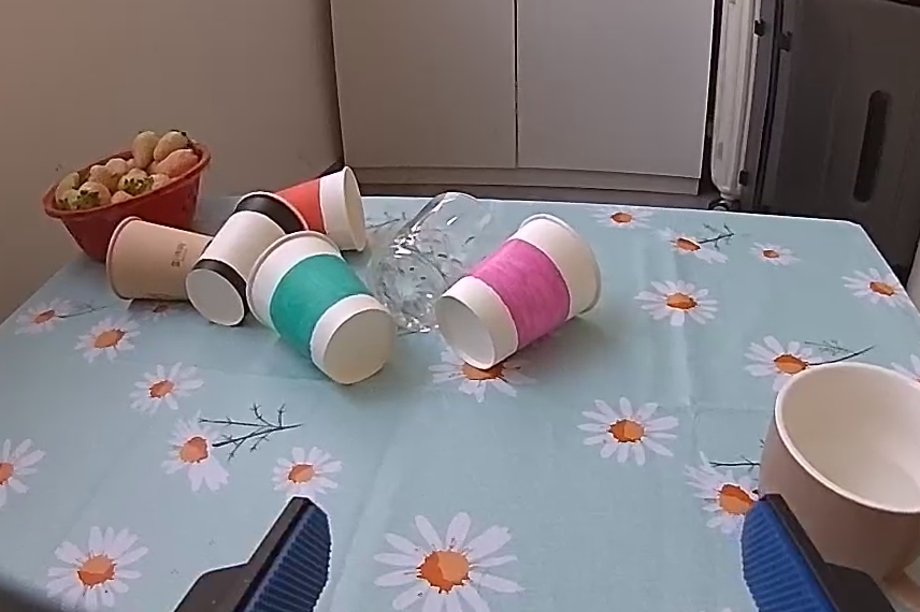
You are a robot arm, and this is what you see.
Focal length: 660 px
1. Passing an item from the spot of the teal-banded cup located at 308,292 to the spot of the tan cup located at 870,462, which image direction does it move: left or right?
right
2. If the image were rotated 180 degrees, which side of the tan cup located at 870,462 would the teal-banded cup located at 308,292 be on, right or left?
right
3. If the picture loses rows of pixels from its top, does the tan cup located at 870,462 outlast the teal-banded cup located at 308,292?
yes
